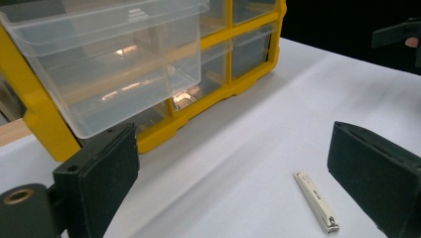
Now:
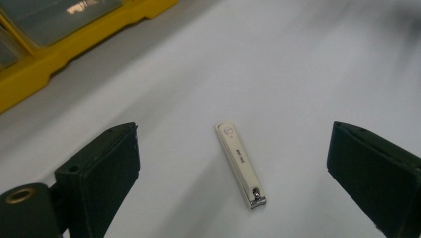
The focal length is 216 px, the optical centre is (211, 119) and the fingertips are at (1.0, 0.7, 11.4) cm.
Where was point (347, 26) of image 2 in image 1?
[384, 107]
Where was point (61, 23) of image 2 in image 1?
[189, 98]
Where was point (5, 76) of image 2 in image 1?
[156, 129]
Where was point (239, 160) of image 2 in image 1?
[316, 197]
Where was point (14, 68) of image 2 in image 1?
[161, 124]
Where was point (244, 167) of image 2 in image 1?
[321, 202]
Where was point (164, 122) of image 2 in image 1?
[256, 168]
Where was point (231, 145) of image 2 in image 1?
[309, 187]
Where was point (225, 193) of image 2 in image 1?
[306, 221]
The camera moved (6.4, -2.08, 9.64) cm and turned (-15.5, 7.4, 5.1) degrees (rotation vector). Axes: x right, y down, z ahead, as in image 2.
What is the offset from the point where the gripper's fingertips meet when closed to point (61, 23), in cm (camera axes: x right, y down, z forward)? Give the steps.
Match in image 1: (189, 98)
Lens distortion: small
Without the rotation = (189, 98) rotated by (15.5, -7.4, -5.1) degrees = (153, 38)
Shift in x = 153 − 61 = 92 px
Pixels from centre = 153 − 211 = -58 px
Depth = (focal length × move right − pixels from centre × move ahead) ÷ shift = (216 × 6.4 − (-58) × 9.64) ÷ 92 = (1382.4 − (-559.12)) ÷ 92 = 1941.52 ÷ 92 = 21.1 cm
Right of the camera ≈ -14.8 cm
Down from the camera ≈ -9.5 cm
From the fingertips = (right, down, depth) − fingertips = (-14.8, -9.5, 21.1) − (1.0, 0.7, 11.4) = (-15.8, -10.2, 9.7) cm
Would the fingertips close on that exact spot? no
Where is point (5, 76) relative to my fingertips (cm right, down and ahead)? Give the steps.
Match in image 1: (156, 129)
Lens distortion: small
Without the rotation = (156, 129) rotated by (15.5, -7.4, -5.1) degrees = (122, 75)
Shift in x = 122 − 5 = 117 px
Pixels from centre = 122 − 211 = -89 px
Depth = (focal length × move right − pixels from centre × move ahead) ÷ shift = (216 × 6.4 − (-89) × 9.64) ÷ 117 = (1382.4 − (-857.96)) ÷ 117 = 2240.36 ÷ 117 = 19.1 cm
Right of the camera = (x − centre x) × depth ÷ focal length = (5 − 211) × 19.1 ÷ 216 = -18.2 cm
Down from the camera = (y − centre y) × depth ÷ focal length = (76 − 119) × 19.1 ÷ 216 = -3.8 cm
From the fingertips = (right, down, depth) − fingertips = (-18.2, -3.8, 19.1) − (1.0, 0.7, 11.4) = (-19.2, -4.5, 7.7) cm
Would the fingertips close on that exact spot? no
